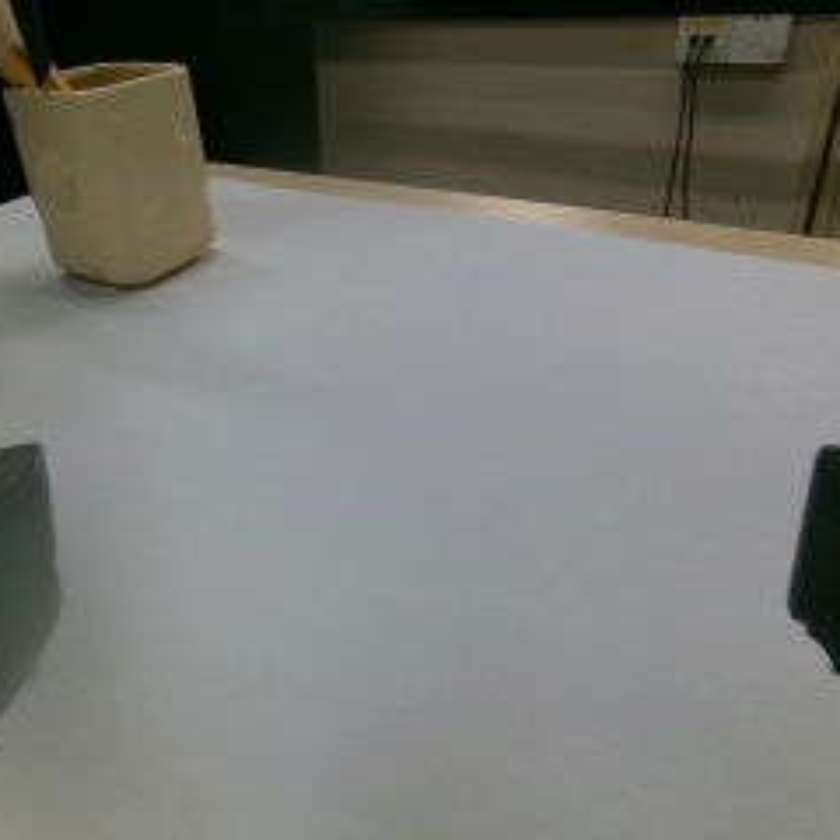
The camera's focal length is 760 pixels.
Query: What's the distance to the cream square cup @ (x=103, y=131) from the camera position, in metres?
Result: Somewhere near 0.386 m.
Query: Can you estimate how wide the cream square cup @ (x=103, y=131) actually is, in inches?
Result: Something like 3.9 in.
